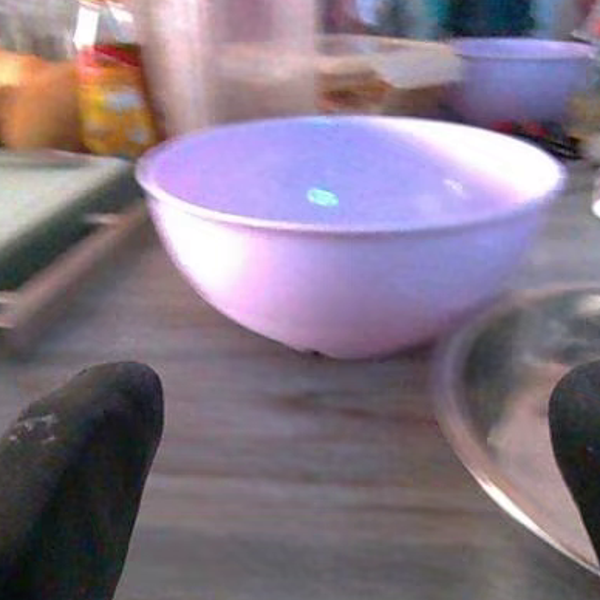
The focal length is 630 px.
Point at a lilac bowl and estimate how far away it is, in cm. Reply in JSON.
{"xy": [347, 235], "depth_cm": 16.1}
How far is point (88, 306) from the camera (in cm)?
25.6
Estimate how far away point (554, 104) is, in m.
0.466
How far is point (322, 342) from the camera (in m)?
0.197
